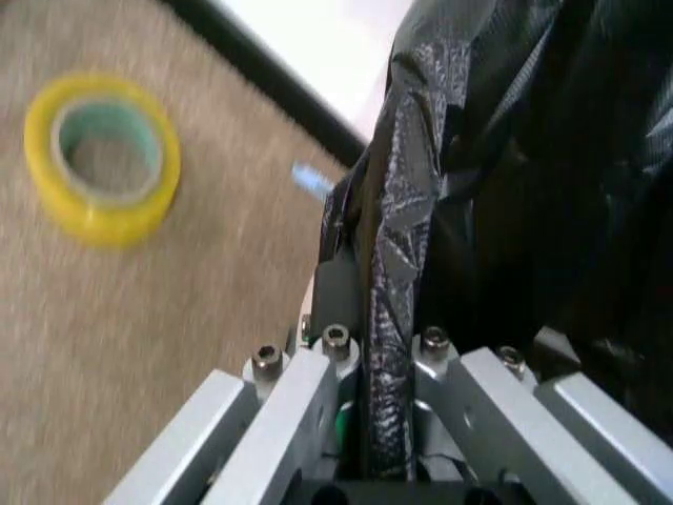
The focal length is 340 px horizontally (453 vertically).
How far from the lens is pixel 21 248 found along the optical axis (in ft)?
0.973

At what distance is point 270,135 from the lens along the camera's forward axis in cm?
48.3

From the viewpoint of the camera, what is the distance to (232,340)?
1.238 feet

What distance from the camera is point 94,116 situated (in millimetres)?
339

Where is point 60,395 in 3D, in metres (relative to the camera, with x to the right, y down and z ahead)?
(-0.231, 0.089, 0.285)

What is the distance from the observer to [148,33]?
1.369ft

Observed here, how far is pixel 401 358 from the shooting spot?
89 mm

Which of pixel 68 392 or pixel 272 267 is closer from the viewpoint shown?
pixel 68 392

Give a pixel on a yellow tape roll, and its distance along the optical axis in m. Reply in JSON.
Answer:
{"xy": [102, 157], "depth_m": 0.353}

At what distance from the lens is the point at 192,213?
1.286ft

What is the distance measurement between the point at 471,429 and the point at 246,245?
1.213 feet

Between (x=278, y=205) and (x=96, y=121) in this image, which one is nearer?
(x=96, y=121)

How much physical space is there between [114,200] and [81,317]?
0.278 feet

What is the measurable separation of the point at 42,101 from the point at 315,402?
366 mm

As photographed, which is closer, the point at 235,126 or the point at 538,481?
the point at 538,481

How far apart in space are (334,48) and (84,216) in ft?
0.999

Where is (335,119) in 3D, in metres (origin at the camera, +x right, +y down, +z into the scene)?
(0.003, -0.147, 0.492)

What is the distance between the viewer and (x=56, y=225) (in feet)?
1.032
